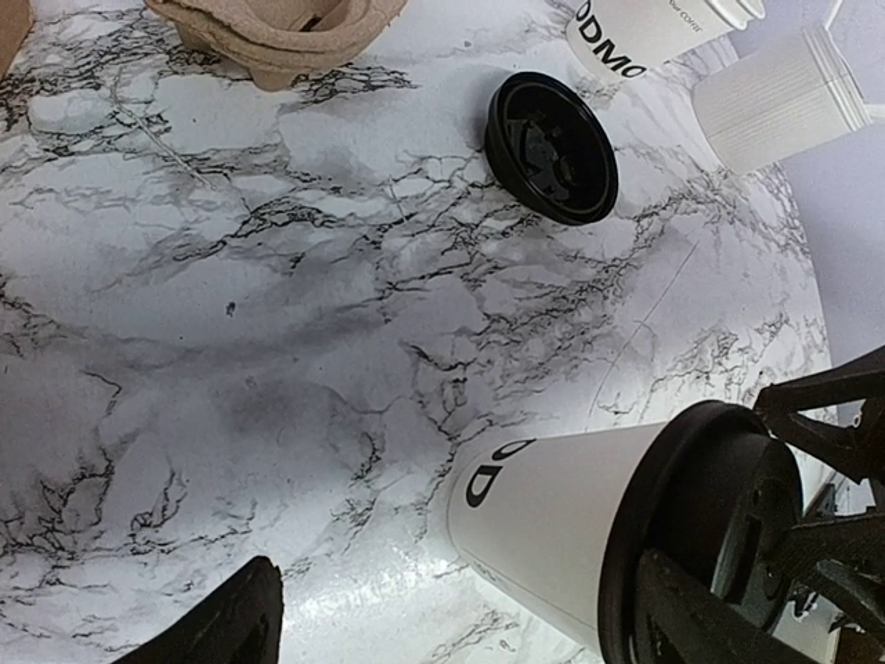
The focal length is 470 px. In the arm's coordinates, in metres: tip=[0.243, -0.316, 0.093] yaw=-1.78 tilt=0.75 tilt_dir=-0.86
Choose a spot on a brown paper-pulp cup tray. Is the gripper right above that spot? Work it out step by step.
Brown paper-pulp cup tray: at (281, 40)
Where the gripper would land: (343, 509)
Offset right in the image ≈ -0.043 m
Offset up in the image ≈ 0.154 m
Image right, in the arm's axes = (cos(yaw), sin(yaw)) = (cos(-1.78), sin(-1.78)) = (-0.208, -0.978)
Image up, in the arm's axes = (-sin(yaw), cos(yaw)) = (0.978, -0.208)
Move = offset right * image right + offset up * image up = -0.043 * (-0.208, -0.978) + 0.154 * (0.978, -0.208) = (0.160, 0.010) m
New position = tip + move = (0.243, -0.316) + (0.160, 0.010) = (0.403, -0.306) m
Length of the move = sqrt(0.160^2 + 0.010^2) = 0.160 m
Lined up (within 0.02 m)? 0.160 >= 0.02, so no
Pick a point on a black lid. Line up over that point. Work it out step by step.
Black lid: at (548, 148)
Where the gripper would land: (343, 509)
Offset right in the image ≈ 0.112 m
Offset up in the image ≈ 0.181 m
Image right, in the arm's axes = (cos(yaw), sin(yaw)) = (cos(-1.78), sin(-1.78)) = (-0.208, -0.978)
Image up, in the arm's axes = (-sin(yaw), cos(yaw)) = (0.978, -0.208)
Move = offset right * image right + offset up * image up = 0.112 * (-0.208, -0.978) + 0.181 * (0.978, -0.208) = (0.154, -0.147) m
New position = tip + move = (0.243, -0.316) + (0.154, -0.147) = (0.397, -0.463) m
Length of the move = sqrt(0.154^2 + (-0.147)^2) = 0.213 m
Lined up before moving (within 0.02 m)? 0.213 >= 0.02, so no
